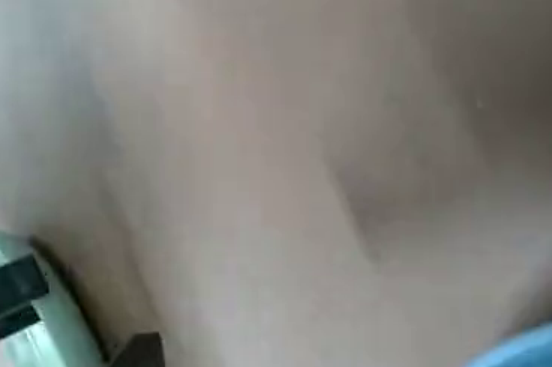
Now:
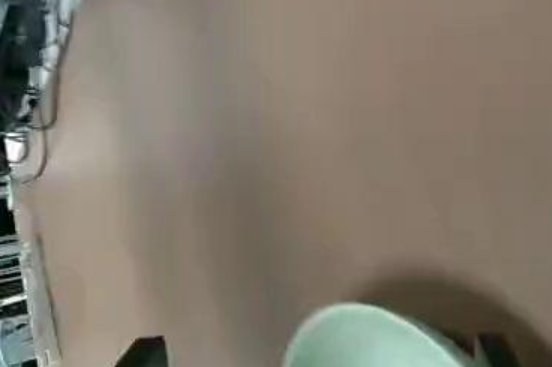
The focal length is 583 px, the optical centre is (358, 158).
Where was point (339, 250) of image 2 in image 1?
[23, 154]
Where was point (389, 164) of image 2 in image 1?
[16, 64]
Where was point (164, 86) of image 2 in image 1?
out of view
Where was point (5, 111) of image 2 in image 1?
out of view
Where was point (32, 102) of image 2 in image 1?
out of view
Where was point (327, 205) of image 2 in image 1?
[4, 115]
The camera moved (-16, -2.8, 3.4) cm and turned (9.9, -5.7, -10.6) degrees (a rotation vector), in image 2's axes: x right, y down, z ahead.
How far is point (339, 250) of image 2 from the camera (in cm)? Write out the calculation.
Same point in image 1: (23, 154)
Lens distortion: small
Corrected for the turn = (23, 154) rotated by (-9.9, 5.7, 10.6) degrees = (92, 199)
Shift in x = 92 - 339 = -247 px
Pixels from centre = 92 - 358 = -266 px
Depth = (focal length * move right - pixels from centre * move ahead) / shift = (583 * (-16) - (-266) * 3.4) / (-247) = (-9328 - (-904.4)) / (-247) = -8423.6 / (-247) = 34.1 cm
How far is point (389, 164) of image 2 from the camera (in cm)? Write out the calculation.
Same point in image 1: (16, 64)
Lens distortion: small
Corrected for the turn = (16, 64) rotated by (-9.9, 5.7, 10.6) degrees = (108, 115)
Shift in x = 108 - 389 = -281 px
Pixels from centre = 108 - 358 = -250 px
Depth = (focal length * move right - pixels from centre * move ahead) / shift = (583 * (-16) - (-250) * 3.4) / (-281) = (-9328 - (-850)) / (-281) = -8478 / (-281) = 30.2 cm
